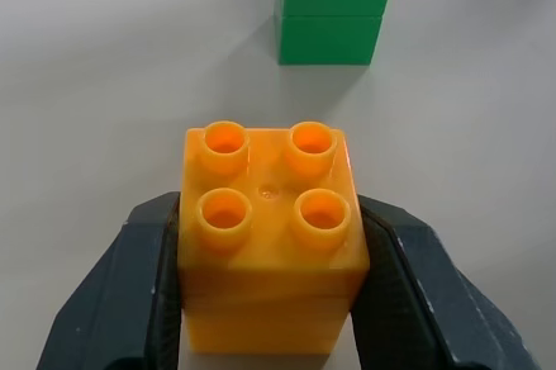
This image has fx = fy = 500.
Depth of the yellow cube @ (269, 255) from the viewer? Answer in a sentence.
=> The range from the camera to the yellow cube @ (269, 255) is 7.9 cm.
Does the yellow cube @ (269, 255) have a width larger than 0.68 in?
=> yes
